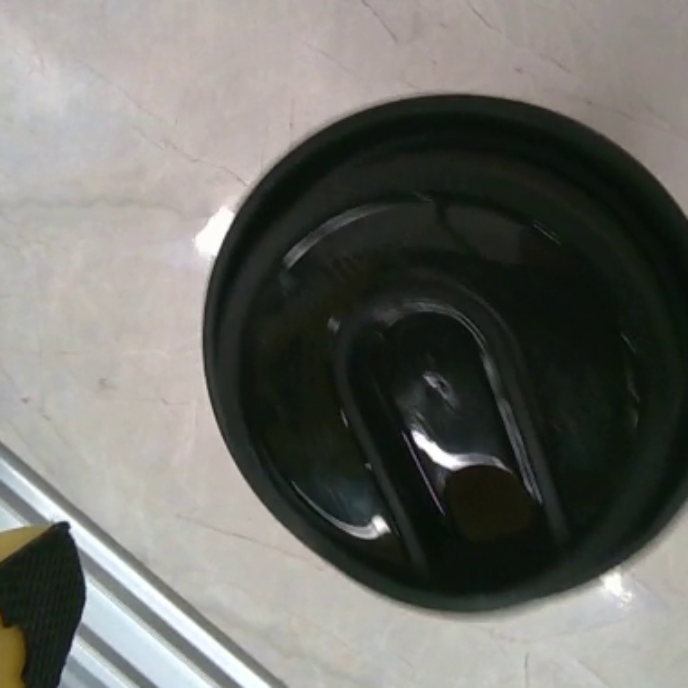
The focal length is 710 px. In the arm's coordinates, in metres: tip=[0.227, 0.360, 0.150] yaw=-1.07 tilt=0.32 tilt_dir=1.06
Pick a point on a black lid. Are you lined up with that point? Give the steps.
Black lid: at (466, 348)
Spot straight below the gripper: (448, 495)
Error right in the picture: about 0.003 m
Error up in the picture: about 0.024 m
Picture right, in the arm's axes = (cos(yaw), sin(yaw)) = (cos(-1.07), sin(-1.07)) = (0.480, -0.877)
Picture up, in the arm's axes = (-sin(yaw), cos(yaw)) = (0.877, 0.480)
Move = error right * picture right + error up * picture up = 0.003 * (0.480, -0.877) + 0.024 * (0.877, 0.480) = (0.022, 0.009) m
Target = tip + move = (0.227, 0.360) + (0.022, 0.009) = (0.249, 0.369) m
Length of the move = sqrt(0.022^2 + 0.009^2) = 0.024 m
Lined up (within 0.02 m)? 0.024 >= 0.02, so no
